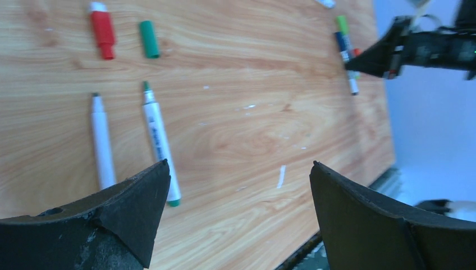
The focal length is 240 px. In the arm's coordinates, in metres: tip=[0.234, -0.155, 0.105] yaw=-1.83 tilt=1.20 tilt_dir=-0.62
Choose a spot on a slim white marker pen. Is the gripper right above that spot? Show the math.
Slim white marker pen: pixel (161, 149)
Where the gripper would land: (167, 168)
Gap right in the image ≈ -0.011 m
Gap up in the image ≈ 0.017 m
Image right, in the arm's axes = (cos(yaw), sin(yaw)) = (cos(-1.83), sin(-1.83)) = (-0.256, -0.967)
Image up, in the arm's axes = (-sin(yaw), cos(yaw)) = (0.967, -0.256)
Move = gap right × image right + gap up × image up = -0.011 × (-0.256, -0.967) + 0.017 × (0.967, -0.256) = (0.019, 0.006) m
New position = tip + move = (0.234, -0.155) + (0.019, 0.006) = (0.253, -0.149) m
Length of the move = √(0.019² + 0.006²) = 0.01992 m
Lined up (within 0.02 m)? 0.01992 < 0.02, so yes
